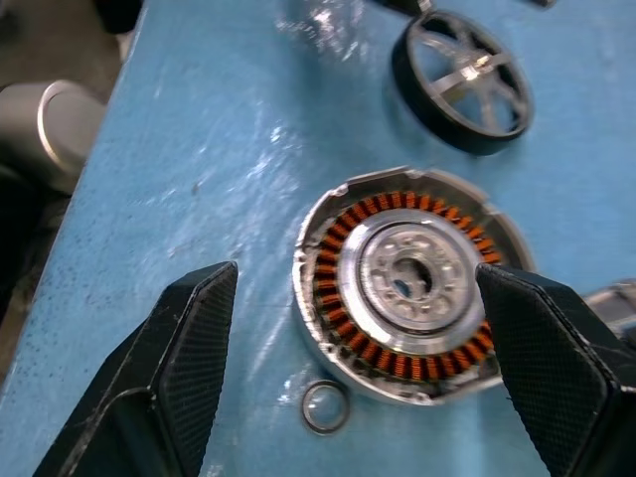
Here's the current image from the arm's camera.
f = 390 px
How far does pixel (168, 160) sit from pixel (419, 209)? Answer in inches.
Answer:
About 4.9 in.
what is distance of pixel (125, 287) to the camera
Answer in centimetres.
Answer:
About 16.8 cm.
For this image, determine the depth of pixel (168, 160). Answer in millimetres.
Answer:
About 196 mm.
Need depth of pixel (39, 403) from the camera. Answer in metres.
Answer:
About 0.148 m.
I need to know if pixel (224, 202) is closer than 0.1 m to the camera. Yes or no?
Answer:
No.
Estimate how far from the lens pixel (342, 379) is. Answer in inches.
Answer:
About 5.8 in.
